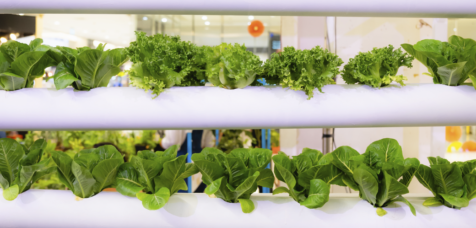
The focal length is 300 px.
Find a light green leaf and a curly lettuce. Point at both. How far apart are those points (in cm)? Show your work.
Light green leaf: at (63, 168), depth ≈ 78.6 cm
Curly lettuce: at (302, 69), depth ≈ 73.2 cm
Difference in the image plane ≈ 65.8 cm
Depth difference = 78.6 - 73.2 = 5.4 cm
Straight-line distance = sqrt(difference in the image plane^2 + depth difference^2) = sqrt(65.8^2 + 5.4^2) = 66.0 cm
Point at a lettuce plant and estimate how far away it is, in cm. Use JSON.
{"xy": [377, 172], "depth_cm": 77.3}
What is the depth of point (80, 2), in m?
0.760
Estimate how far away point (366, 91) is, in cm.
76.1
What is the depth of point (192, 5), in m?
0.754
